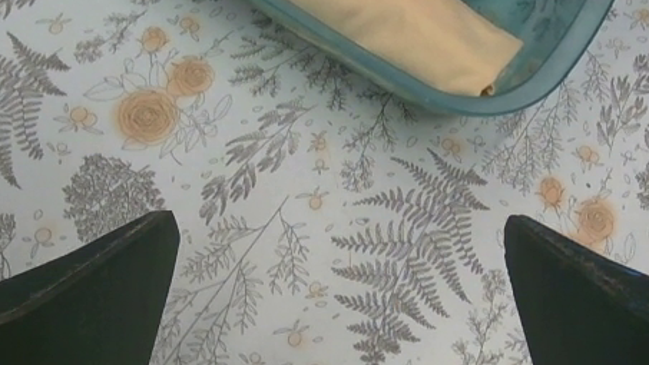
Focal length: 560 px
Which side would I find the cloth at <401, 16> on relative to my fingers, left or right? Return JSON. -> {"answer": "right"}
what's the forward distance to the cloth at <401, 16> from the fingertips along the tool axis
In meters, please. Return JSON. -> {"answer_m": 0.217}
